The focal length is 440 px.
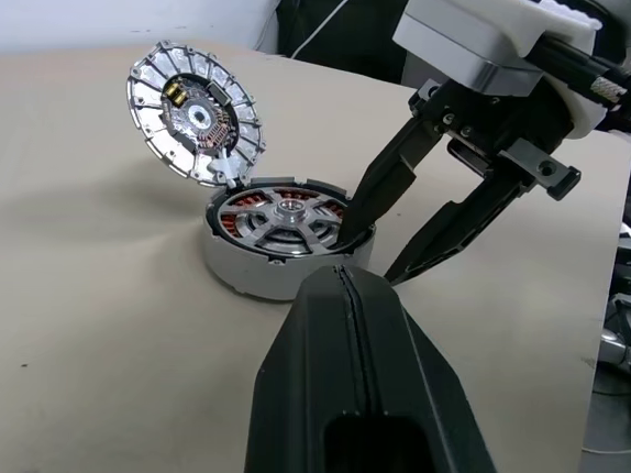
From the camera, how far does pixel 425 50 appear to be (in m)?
0.15

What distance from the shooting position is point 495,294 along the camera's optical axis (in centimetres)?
23.8

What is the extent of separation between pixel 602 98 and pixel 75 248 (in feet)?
0.79

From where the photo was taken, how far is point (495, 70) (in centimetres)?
13.7

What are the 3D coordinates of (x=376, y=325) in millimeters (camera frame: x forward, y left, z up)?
(69, -10, -14)

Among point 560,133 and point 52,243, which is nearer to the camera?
point 560,133

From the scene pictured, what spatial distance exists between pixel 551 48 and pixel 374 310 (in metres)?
0.11

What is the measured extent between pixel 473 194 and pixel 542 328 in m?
0.09

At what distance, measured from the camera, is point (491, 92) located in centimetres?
14.4

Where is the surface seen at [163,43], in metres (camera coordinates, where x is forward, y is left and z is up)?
(0.236, 0.083, 0.106)

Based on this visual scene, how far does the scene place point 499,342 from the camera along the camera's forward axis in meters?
0.21

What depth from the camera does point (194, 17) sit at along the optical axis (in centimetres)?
79.2

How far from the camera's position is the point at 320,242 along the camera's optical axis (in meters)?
0.21

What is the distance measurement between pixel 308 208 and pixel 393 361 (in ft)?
0.60

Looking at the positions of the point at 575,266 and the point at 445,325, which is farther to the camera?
the point at 575,266

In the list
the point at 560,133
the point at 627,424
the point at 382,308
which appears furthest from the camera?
the point at 627,424

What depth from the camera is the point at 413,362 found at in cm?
6.4

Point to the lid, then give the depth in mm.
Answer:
[198, 110], 251 mm
